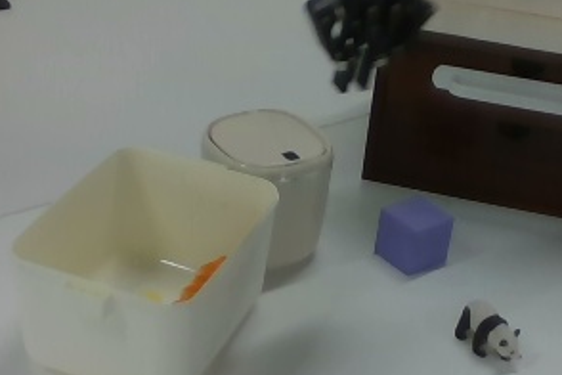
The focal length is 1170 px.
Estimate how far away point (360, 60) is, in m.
1.12
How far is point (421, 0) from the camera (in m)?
1.09
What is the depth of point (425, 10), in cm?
109.2
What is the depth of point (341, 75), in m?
1.11
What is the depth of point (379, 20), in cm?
107.6
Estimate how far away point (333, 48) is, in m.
1.07
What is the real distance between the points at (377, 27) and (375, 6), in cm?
4.4
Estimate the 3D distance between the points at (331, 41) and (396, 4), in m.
0.07
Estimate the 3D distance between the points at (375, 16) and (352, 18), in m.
0.02
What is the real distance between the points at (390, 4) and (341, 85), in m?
0.10
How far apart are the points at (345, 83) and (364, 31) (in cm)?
6.4
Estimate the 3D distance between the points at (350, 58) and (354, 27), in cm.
2.9
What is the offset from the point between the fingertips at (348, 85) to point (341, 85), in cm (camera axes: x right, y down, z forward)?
-0.8, 0.2, -1.4
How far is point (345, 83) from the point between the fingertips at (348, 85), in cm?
2.0
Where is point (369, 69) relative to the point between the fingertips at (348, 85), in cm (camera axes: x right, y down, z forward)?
1.9, -1.2, -1.8
